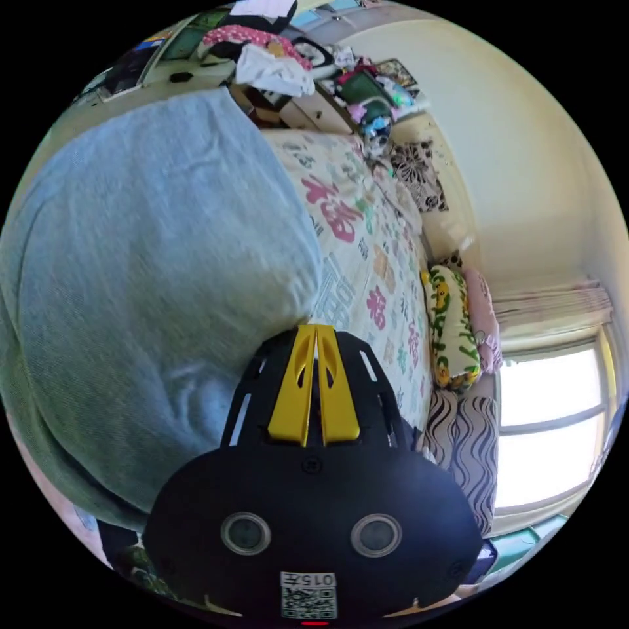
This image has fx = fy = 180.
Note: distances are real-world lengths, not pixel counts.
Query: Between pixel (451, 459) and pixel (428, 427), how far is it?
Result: Pixel (428, 427) and pixel (451, 459) sit about 0.273m from each other.
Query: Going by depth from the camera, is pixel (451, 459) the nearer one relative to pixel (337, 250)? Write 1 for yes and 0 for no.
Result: 0
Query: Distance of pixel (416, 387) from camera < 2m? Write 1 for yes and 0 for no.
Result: 1
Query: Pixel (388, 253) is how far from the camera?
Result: Measured from the camera, pixel (388, 253) is 0.693m away.
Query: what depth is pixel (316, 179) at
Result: The camera sees pixel (316, 179) at a depth of 0.442m.
